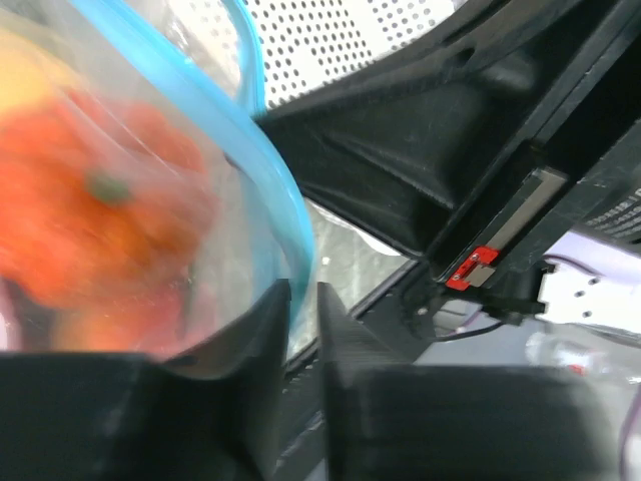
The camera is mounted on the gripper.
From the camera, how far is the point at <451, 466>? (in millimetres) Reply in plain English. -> From where the picture was taken, the point at <451, 466> is about 28 mm away.
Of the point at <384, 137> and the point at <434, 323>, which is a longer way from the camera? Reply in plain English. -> Between the point at <384, 137> and the point at <434, 323>, the object deeper in the scene is the point at <434, 323>.
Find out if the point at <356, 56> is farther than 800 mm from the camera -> no
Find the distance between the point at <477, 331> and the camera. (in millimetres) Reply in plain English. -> In camera coordinates, the point at <477, 331> has a depth of 612 mm.
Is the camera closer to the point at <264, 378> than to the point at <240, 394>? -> no
